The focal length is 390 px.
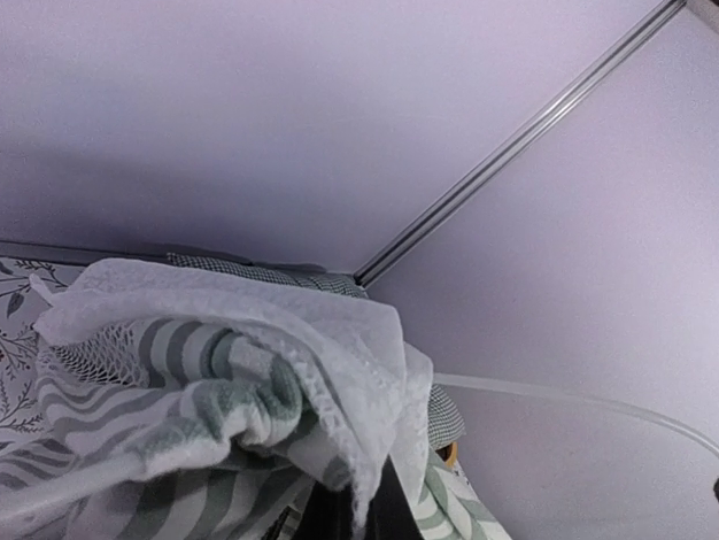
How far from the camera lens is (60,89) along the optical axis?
24.2cm

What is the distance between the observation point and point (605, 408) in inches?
22.31

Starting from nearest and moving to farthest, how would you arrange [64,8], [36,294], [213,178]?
[64,8] < [36,294] < [213,178]

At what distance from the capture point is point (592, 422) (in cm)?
57.8

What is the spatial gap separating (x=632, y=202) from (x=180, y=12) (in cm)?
70.5

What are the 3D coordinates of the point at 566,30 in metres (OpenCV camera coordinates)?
(0.326, -0.373, 0.475)

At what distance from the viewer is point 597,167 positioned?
0.603 meters

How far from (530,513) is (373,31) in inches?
32.96

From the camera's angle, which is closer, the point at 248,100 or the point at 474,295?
the point at 248,100

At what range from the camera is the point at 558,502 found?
23.25 inches

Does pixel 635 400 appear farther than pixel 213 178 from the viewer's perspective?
Yes

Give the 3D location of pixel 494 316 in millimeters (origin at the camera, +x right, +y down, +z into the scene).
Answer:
(255, 88, 708)

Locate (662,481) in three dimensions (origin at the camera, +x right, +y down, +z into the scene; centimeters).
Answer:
(53.8, 37.9, 48.1)

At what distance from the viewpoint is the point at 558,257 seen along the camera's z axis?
2.107ft

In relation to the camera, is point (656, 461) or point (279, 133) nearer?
point (279, 133)

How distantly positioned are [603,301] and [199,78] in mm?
676

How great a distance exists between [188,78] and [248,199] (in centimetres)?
20.4

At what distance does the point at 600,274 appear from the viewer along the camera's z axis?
23.43 inches

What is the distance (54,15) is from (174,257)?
12.46 inches

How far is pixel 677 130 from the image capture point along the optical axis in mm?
510

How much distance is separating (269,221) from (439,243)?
0.374 m

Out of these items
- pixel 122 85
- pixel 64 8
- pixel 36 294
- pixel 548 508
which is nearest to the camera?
pixel 64 8

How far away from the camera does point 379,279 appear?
863mm
